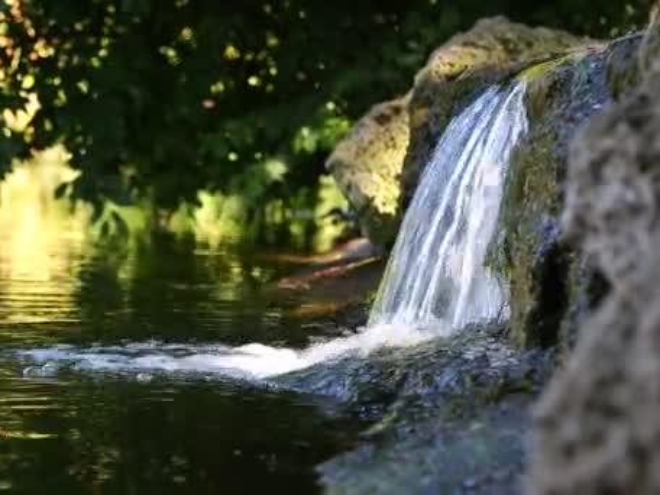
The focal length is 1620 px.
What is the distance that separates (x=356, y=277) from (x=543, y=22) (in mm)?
2937

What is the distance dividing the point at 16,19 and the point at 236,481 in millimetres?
7821

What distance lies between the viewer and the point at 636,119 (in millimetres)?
3812

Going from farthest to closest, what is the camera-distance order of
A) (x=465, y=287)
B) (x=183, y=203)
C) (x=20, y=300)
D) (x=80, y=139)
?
(x=183, y=203)
(x=80, y=139)
(x=20, y=300)
(x=465, y=287)

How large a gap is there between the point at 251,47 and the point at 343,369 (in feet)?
24.5

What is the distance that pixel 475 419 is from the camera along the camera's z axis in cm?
492

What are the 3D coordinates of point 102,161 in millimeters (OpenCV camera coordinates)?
(-1651, -624, 11705)

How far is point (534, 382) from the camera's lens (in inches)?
202

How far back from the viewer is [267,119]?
1304 centimetres

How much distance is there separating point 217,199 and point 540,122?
12.2 meters

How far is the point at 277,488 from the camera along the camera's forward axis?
15.3 ft

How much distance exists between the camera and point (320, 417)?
18.7 feet

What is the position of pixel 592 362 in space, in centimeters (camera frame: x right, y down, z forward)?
(52, 23, 321)

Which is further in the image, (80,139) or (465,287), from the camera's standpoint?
(80,139)

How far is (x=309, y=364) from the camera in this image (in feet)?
23.1

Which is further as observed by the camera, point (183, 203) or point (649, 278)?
point (183, 203)

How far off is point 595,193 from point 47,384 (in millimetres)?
3330

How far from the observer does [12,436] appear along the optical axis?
5.37 meters

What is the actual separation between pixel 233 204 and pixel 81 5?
3532 millimetres

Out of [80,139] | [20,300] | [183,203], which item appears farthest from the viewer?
[183,203]

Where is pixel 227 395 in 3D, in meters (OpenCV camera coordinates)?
(-0.39, 0.57, 6.19)

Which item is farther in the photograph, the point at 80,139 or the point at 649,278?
the point at 80,139

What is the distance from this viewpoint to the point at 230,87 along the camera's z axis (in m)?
13.7
